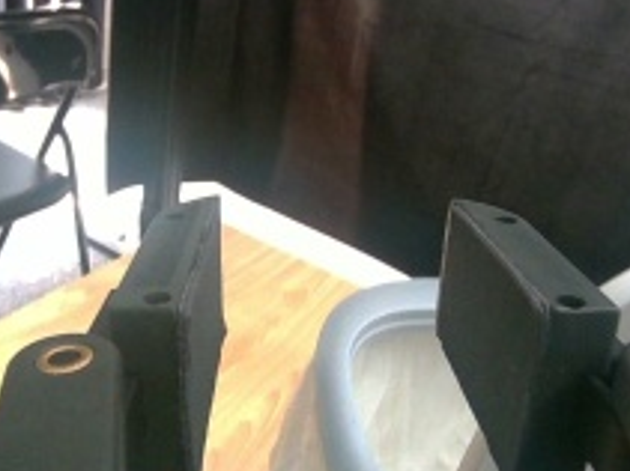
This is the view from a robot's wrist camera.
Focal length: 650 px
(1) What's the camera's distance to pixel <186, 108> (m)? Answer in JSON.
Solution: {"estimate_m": 1.654}
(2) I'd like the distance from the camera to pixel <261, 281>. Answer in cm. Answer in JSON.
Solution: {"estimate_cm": 73.8}
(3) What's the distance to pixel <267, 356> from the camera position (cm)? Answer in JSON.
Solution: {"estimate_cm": 62.7}
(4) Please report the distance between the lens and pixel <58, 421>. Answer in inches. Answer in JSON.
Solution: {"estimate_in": 2.3}
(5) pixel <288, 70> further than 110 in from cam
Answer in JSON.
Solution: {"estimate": false}
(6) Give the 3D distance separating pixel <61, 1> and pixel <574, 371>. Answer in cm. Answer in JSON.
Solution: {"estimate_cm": 258.5}
